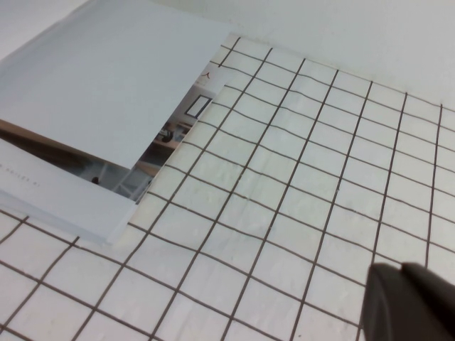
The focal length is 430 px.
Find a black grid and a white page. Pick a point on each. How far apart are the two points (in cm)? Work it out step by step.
Black grid: at (231, 192), depth ≈ 40.8 cm
White page: at (35, 187), depth ≈ 36.7 cm
Gap in the image plane ≈ 16.6 cm
Depth gap = 40.8 − 36.7 = 4.1 cm
Straight-line distance = √(gap in the image plane² + depth gap²) = √(16.6² + 4.1²) = 17.1 cm
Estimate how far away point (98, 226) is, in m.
0.355
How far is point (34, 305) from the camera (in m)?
0.311
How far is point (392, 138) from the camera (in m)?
0.502
